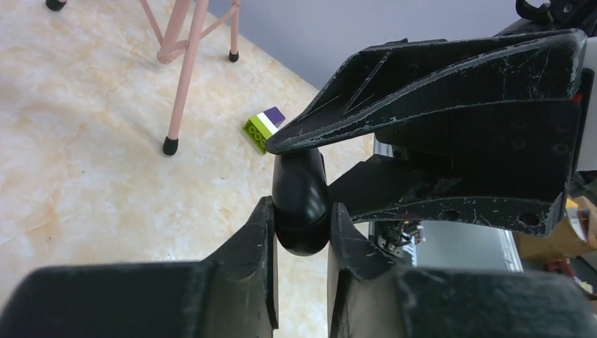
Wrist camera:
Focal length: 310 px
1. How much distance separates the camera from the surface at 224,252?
8.3 cm.
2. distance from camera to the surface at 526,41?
10.9 cm.
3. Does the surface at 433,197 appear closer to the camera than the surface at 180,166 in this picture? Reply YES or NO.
YES.
